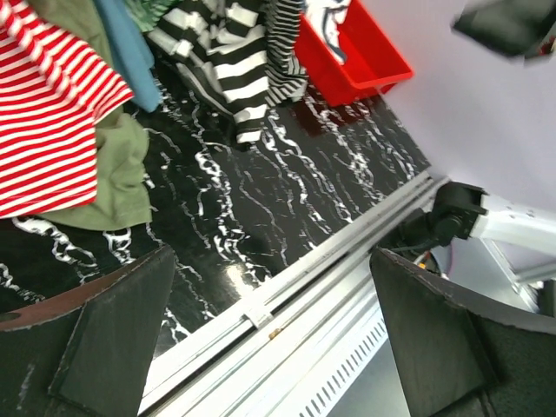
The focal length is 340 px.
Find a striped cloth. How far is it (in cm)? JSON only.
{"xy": [58, 89], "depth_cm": 30.4}
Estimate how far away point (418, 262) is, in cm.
62.7
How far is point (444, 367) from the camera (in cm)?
8.5
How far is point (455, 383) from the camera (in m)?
0.080
